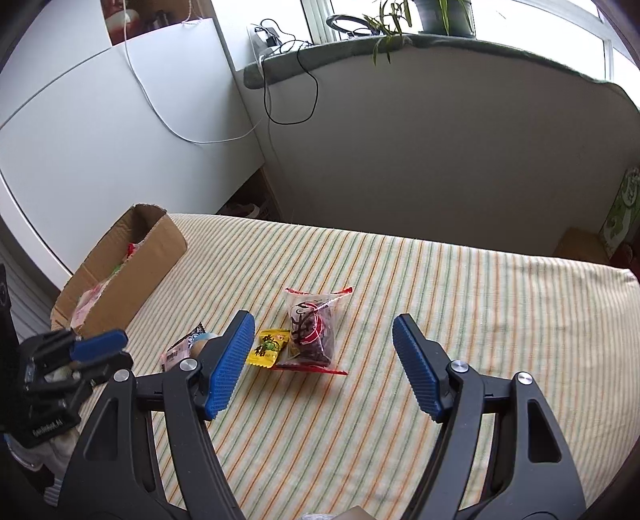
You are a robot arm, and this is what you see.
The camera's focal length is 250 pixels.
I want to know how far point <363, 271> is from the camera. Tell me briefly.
The image puts point <363, 271> at a depth of 8.7 inches.
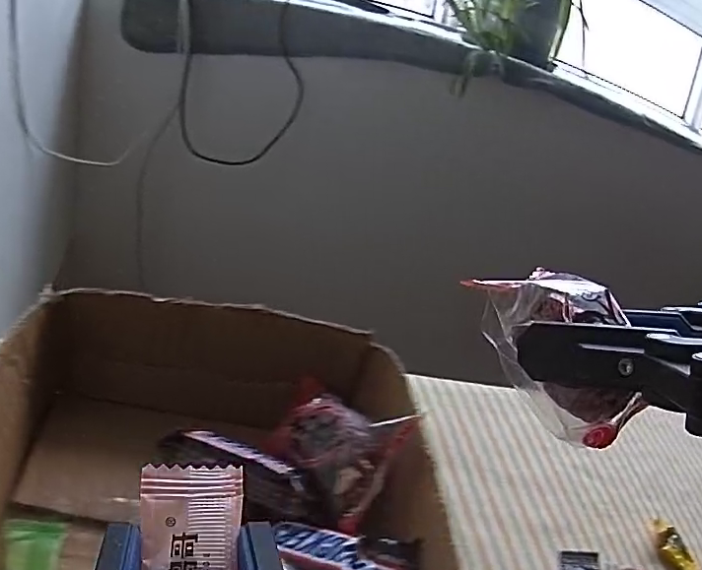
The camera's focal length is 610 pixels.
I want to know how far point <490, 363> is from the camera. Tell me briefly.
The image puts point <490, 363> at a depth of 35.3 inches.
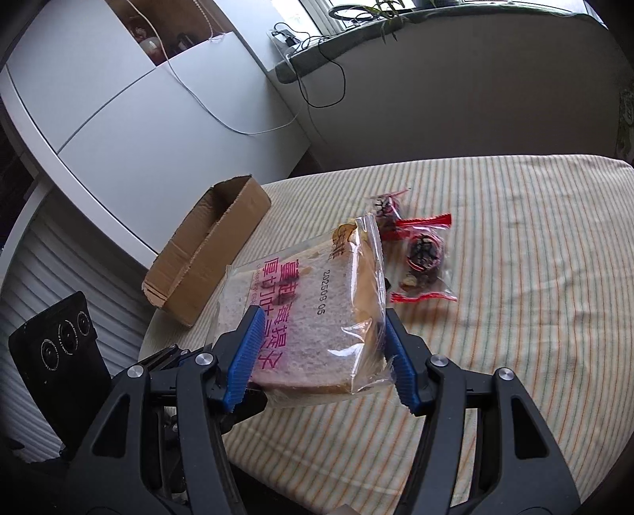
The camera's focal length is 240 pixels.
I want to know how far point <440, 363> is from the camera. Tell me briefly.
The image puts point <440, 363> at a depth of 2.8 inches.
